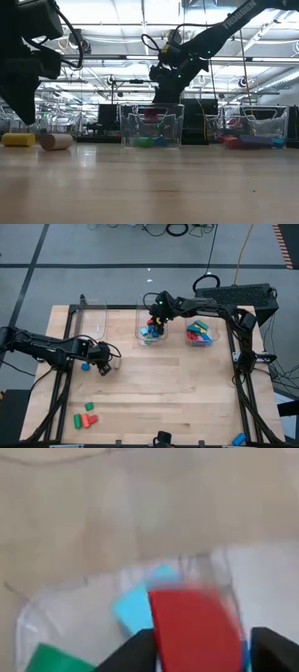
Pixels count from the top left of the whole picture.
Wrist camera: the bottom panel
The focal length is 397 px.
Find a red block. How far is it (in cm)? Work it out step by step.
Position in the image: (196, 661)
Opposite edges: (164, 671), (243, 655)
Apparent size = √((243 − 164)² + (671 − 655)²) = 81 px
True size ≈ 2.0 cm
Distance from the camera = focal length × true size ÷ apparent size = 397 × 2.0 ÷ 81 = 9.8 cm
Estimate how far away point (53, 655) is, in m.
0.180
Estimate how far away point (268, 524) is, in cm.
22.2
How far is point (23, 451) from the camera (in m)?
0.252
